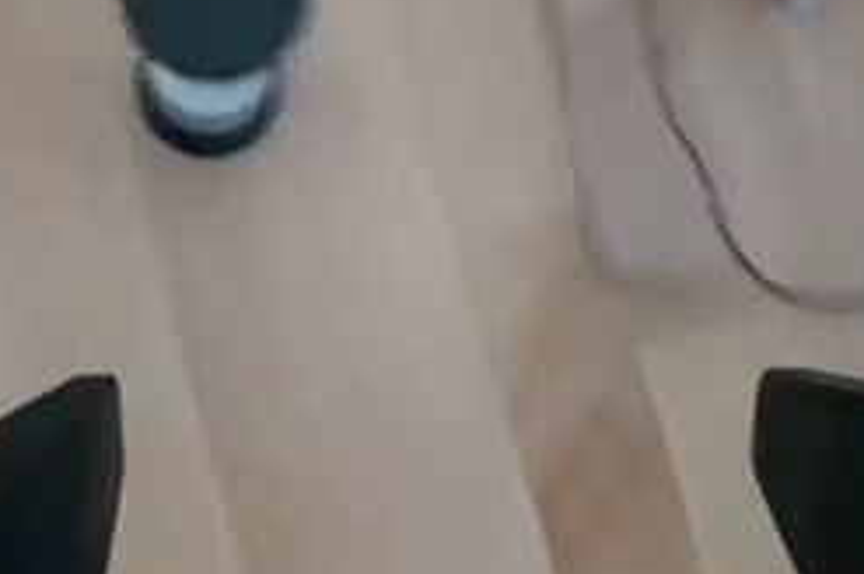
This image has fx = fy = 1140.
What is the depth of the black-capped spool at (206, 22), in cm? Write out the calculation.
True size ≈ 4.1 cm
Edges: (127, 22), (302, 22)
Size in the image = 302 - 127 = 175 px
Distance from the camera = focal length * true size / size in the image = 1140 * 4.1 / 175 = 26.7 cm
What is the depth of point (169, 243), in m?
0.353
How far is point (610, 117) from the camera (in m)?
0.380
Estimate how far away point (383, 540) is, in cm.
35.0
